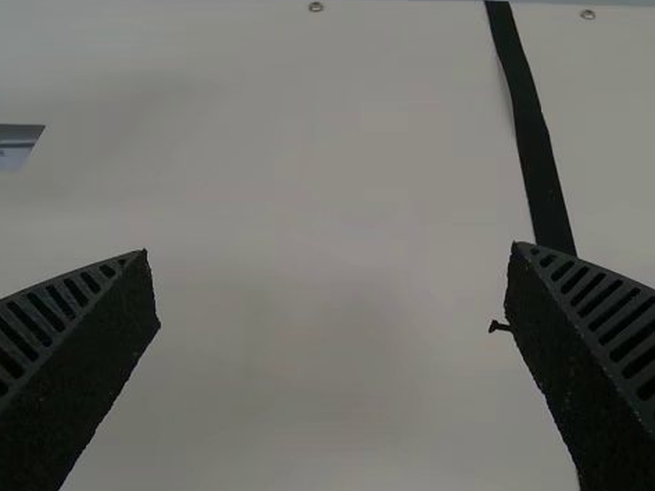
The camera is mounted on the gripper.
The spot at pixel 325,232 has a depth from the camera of 353 mm.
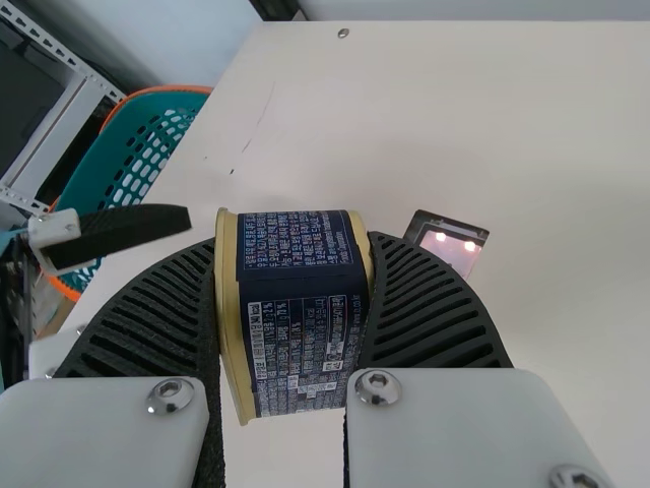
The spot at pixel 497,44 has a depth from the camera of 361 mm.
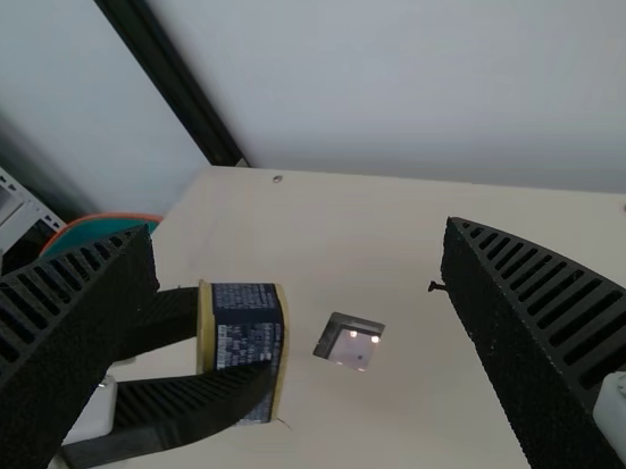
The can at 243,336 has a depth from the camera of 247 mm.
